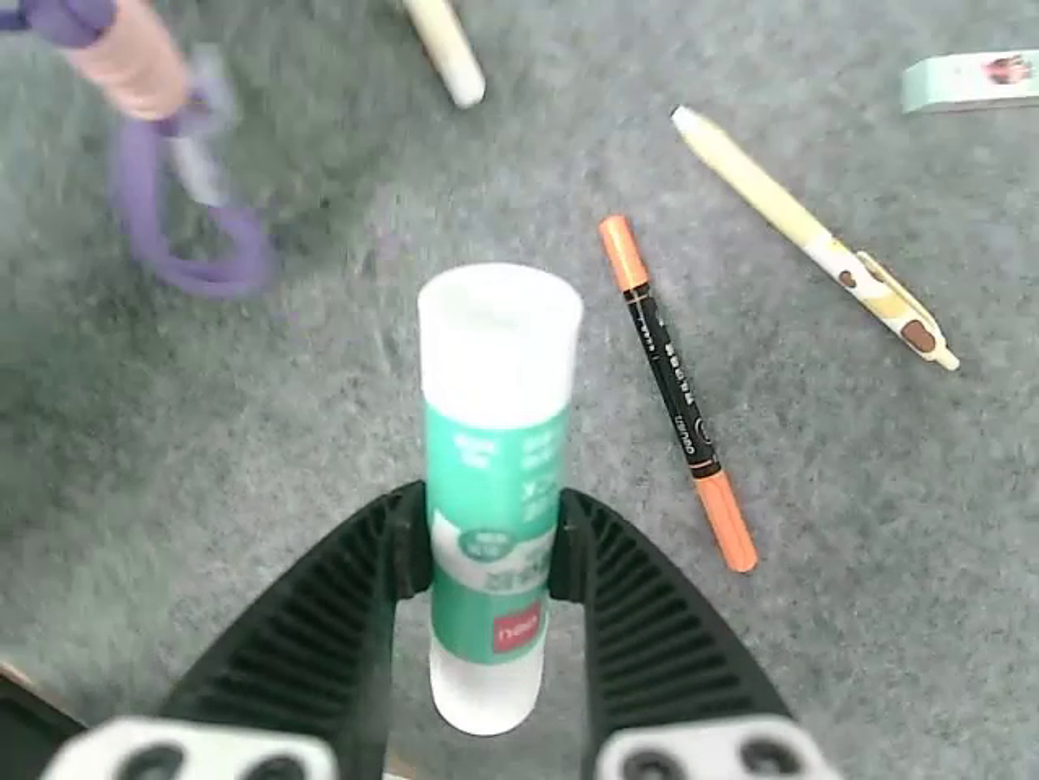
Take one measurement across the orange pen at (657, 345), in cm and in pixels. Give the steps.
Physical size ≈ 13.9 cm
Edge pixels: (607, 216), (746, 571)
Apparent size = √((746 − 607)² + (571 − 216)²) = 381 px
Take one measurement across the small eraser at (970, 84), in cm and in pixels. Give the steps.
Physical size ≈ 1.8 cm
Edge pixels: (968, 54), (972, 108)
Apparent size = √((972 − 968)² + (108 − 54)²) = 54 px
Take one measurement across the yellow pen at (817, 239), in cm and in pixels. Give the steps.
Physical size ≈ 14.1 cm
Edge pixels: (673, 114), (958, 361)
Apparent size = √((958 − 673)² + (361 − 114)²) = 377 px
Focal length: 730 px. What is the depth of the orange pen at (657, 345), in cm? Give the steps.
Distance from the camera = focal length × physical size ÷ apparent size = 730 × 13.9 ÷ 381 = 26.6 cm
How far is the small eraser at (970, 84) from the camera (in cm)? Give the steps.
Distance from the camera = focal length × physical size ÷ apparent size = 730 × 1.8 ÷ 54 = 24.3 cm
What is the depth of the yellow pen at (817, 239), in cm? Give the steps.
Distance from the camera = focal length × physical size ÷ apparent size = 730 × 14.1 ÷ 377 = 27.3 cm
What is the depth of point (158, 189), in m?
0.24
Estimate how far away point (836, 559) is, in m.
0.29
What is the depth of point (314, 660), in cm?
8.7
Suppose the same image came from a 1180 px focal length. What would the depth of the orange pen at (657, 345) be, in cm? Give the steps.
Distance from the camera = focal length × physical size ÷ apparent size = 1180 × 13.9 ÷ 381 = 43.0 cm
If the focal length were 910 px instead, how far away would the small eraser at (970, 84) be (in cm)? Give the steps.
Distance from the camera = focal length × physical size ÷ apparent size = 910 × 1.8 ÷ 54 = 30.3 cm
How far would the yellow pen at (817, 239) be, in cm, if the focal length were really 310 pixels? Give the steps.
Distance from the camera = focal length × physical size ÷ apparent size = 310 × 14.1 ÷ 377 = 11.6 cm
